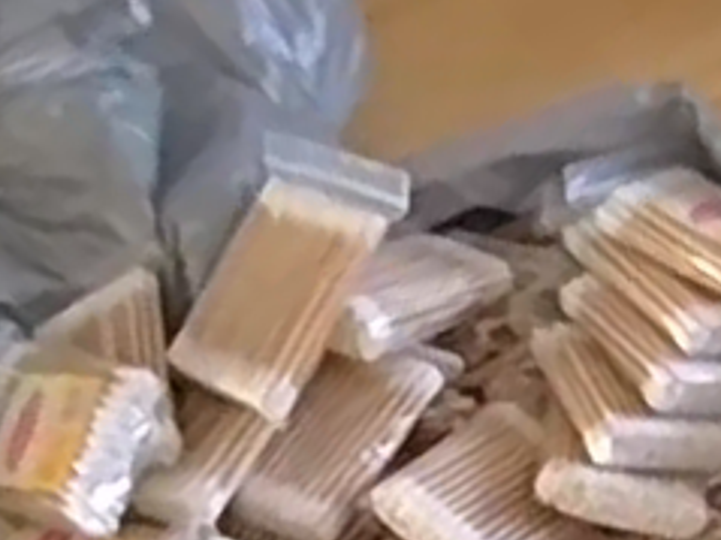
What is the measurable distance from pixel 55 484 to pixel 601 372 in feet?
0.597

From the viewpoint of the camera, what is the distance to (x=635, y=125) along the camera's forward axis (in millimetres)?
688

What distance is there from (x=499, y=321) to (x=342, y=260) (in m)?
0.081

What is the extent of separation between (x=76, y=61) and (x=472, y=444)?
215 millimetres

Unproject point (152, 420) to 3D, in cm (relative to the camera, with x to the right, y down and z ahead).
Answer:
(-6.6, 4.9, 62.5)

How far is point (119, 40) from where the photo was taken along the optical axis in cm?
77.1

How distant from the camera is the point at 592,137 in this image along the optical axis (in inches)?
27.25

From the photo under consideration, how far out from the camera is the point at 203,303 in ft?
2.161

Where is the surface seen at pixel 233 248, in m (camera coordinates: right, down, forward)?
(-0.042, -0.007, 0.657)

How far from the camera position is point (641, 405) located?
0.626 meters

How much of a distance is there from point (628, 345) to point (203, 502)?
151 millimetres

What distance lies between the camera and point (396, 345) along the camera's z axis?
64.0 cm

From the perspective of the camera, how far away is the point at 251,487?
2.076 ft

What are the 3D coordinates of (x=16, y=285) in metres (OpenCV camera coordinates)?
(-0.119, 0.006, 0.691)

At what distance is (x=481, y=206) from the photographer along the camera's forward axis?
0.691 metres

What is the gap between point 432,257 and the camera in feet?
2.242
